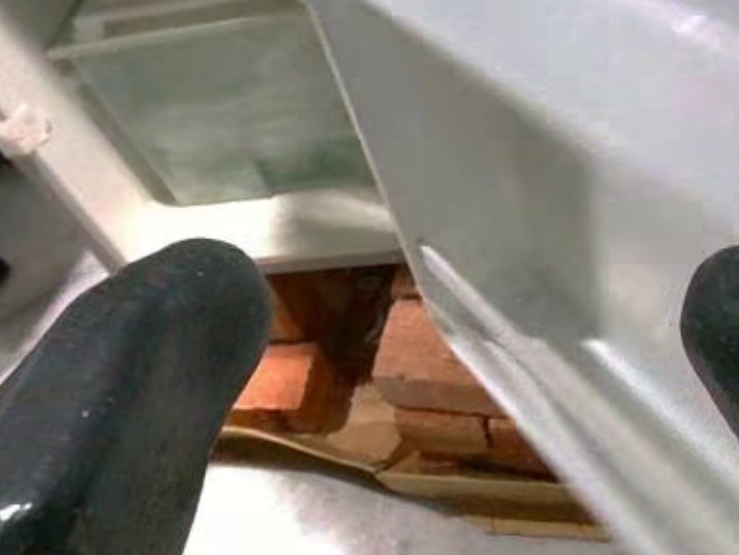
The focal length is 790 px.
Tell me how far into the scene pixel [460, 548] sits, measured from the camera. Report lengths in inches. 32.4 inches
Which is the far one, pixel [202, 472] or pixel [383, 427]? pixel [383, 427]
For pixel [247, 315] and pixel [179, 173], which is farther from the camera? pixel [179, 173]
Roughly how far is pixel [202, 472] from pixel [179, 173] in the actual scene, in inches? 31.4 inches
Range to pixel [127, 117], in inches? 31.4 inches
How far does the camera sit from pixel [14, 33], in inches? 27.5 inches
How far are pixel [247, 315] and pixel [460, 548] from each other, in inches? 30.8 inches
